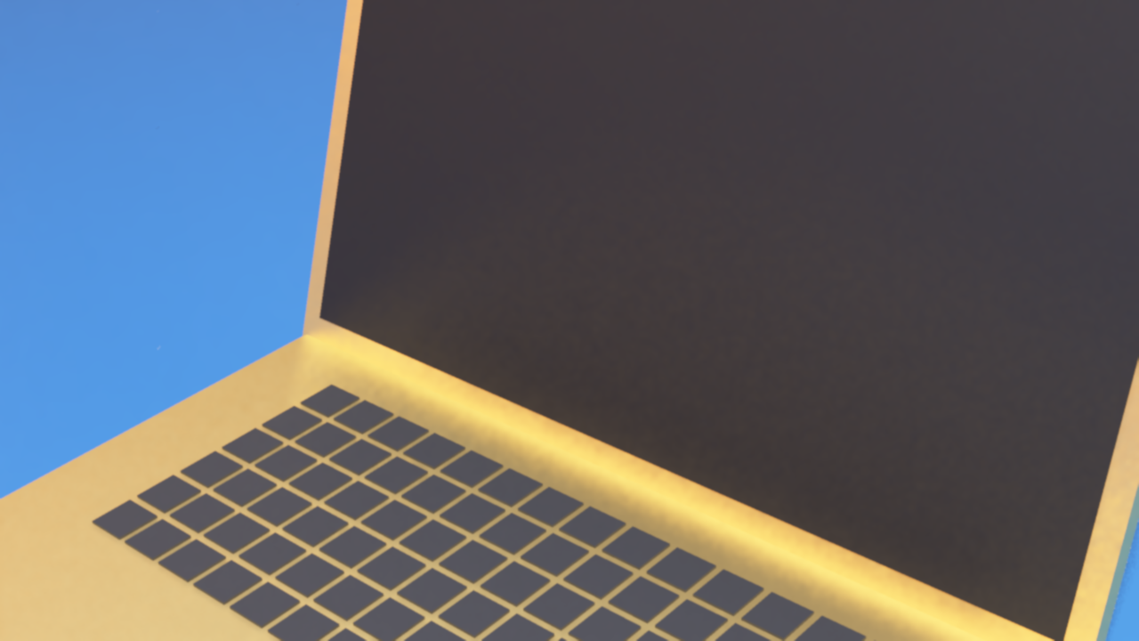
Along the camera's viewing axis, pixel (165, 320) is 0.747 m out.
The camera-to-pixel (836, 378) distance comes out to 0.543 m.
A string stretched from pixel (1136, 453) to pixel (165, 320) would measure 0.428 m.
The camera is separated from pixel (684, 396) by 0.582 m.
